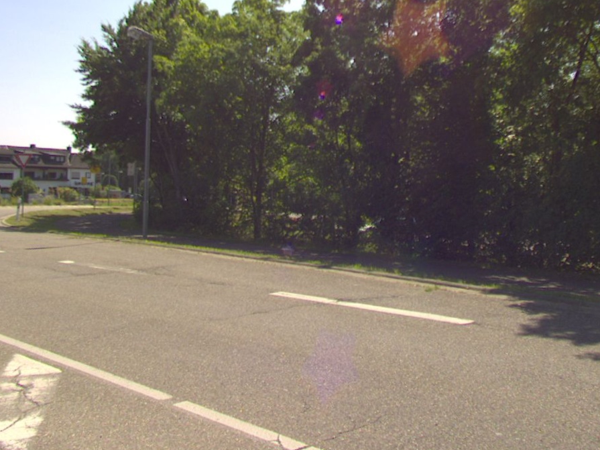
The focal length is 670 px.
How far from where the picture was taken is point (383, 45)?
19.7 metres

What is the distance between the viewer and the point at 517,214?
1581 centimetres

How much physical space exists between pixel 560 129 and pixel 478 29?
3.39m

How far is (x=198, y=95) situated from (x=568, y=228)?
16.8 m

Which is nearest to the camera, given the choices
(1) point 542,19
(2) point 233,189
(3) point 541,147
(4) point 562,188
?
(1) point 542,19

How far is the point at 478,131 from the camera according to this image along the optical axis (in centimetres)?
1625

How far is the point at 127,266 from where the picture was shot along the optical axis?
40.4 feet

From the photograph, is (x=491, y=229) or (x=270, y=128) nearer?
(x=491, y=229)

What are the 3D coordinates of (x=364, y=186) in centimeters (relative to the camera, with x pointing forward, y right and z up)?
(2028, 195, 115)

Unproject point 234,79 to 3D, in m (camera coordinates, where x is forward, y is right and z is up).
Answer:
(23.92, -2.37, 5.14)

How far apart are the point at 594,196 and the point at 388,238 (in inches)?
247

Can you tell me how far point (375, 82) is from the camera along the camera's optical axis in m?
17.1

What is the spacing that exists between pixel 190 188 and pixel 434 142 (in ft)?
42.1

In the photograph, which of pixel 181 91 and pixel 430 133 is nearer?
pixel 430 133

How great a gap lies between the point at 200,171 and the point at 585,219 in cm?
1758

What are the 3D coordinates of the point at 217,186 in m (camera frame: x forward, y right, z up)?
(29.31, -3.62, 1.69)

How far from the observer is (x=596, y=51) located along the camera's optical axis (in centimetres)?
1330

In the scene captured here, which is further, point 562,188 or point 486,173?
point 486,173

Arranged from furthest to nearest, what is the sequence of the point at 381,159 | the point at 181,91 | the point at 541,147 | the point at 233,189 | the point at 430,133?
the point at 233,189 > the point at 181,91 > the point at 381,159 > the point at 430,133 > the point at 541,147

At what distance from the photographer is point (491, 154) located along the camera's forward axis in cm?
1611

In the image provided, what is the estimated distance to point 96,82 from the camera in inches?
1249

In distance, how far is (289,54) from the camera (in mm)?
23295

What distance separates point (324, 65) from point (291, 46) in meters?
6.24
